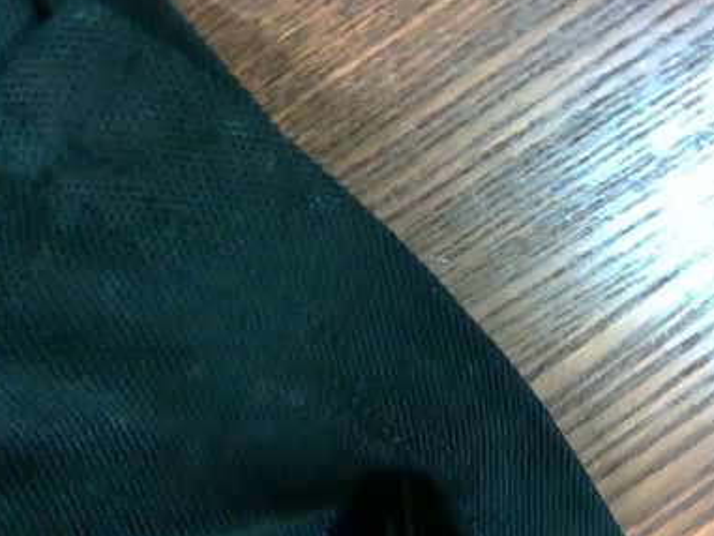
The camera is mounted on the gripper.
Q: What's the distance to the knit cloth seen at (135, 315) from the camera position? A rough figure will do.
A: 8 centimeters
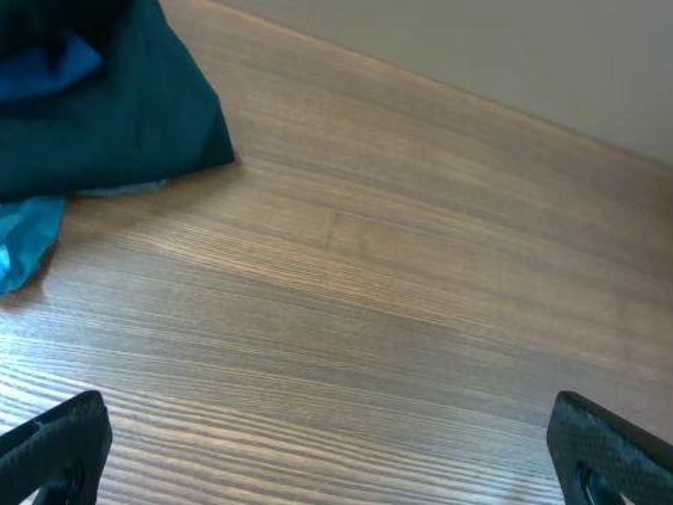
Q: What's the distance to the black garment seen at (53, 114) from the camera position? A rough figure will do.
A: 34 centimeters
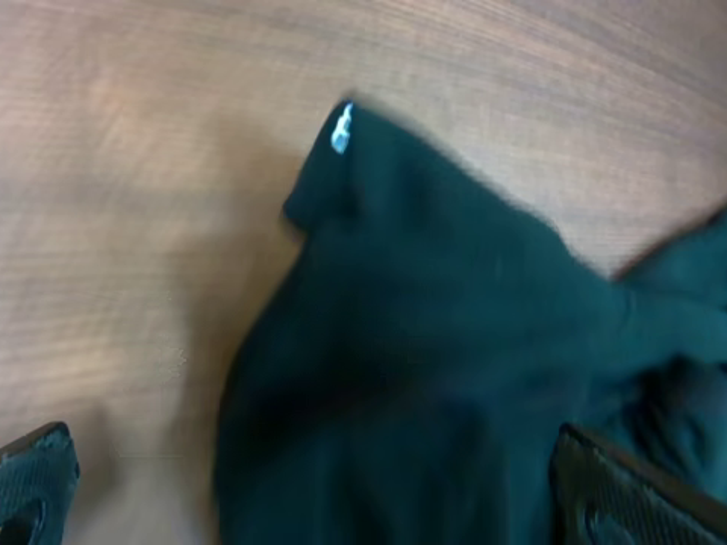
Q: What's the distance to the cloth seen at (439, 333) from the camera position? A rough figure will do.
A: 14 centimeters
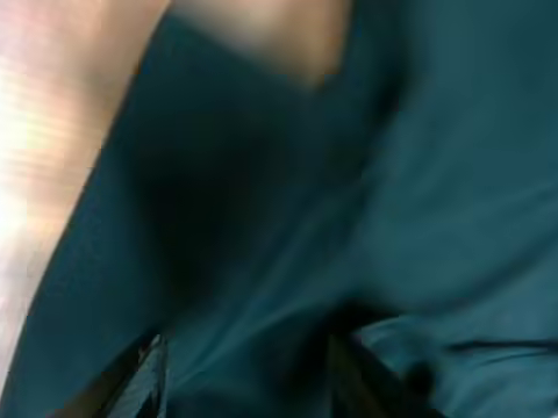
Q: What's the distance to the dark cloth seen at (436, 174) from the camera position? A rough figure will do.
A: 16 centimeters
